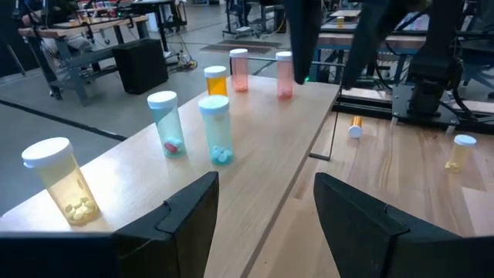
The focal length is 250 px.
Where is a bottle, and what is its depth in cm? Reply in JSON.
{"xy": [214, 129], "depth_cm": 22.2}
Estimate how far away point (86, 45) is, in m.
3.16
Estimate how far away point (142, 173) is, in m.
0.23
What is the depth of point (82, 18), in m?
3.05
